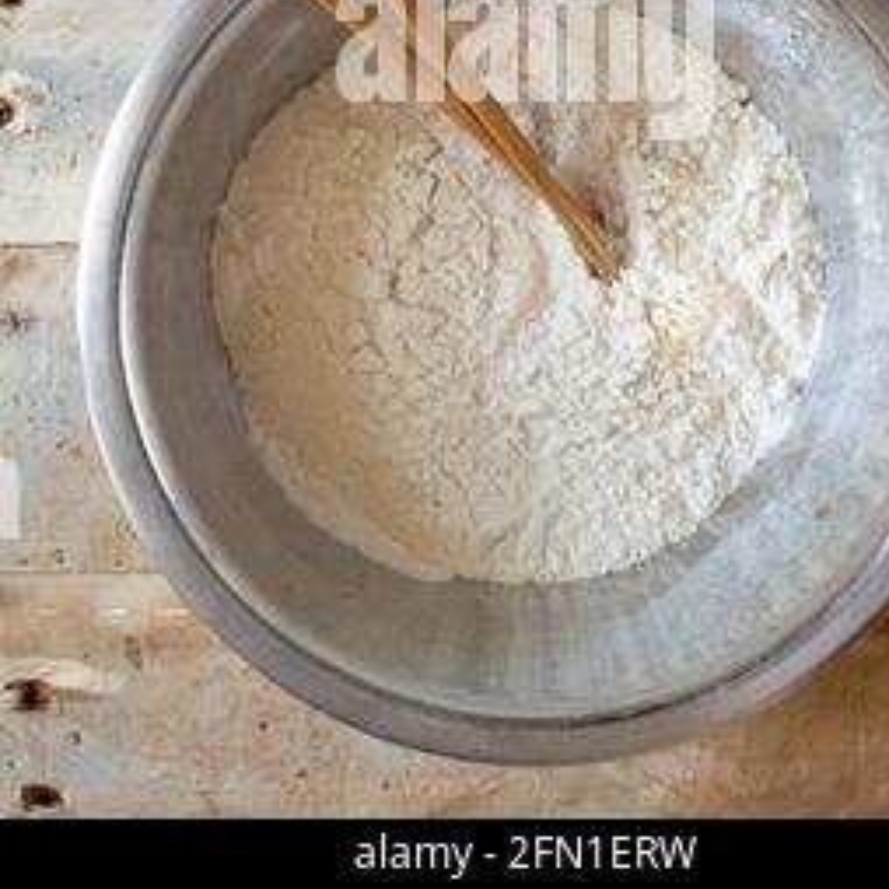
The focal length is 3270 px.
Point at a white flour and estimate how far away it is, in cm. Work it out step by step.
Position in the image: (516, 334)
Edge pixels: (222, 320), (810, 334)
Size in pixels = sqrt((810 - 222)**2 + (334 - 320)**2) = 588 px
Real size ~ 19.0 cm
Distance = focal length * real size / size in pixels = 3270 * 19.0 / 588 = 105.7 cm
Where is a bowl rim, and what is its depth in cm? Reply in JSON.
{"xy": [813, 628], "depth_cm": 98.2}
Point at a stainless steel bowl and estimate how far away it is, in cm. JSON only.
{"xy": [768, 530], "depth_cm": 104.4}
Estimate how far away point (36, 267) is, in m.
1.109
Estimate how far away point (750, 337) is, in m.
1.052
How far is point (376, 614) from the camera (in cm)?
102.7
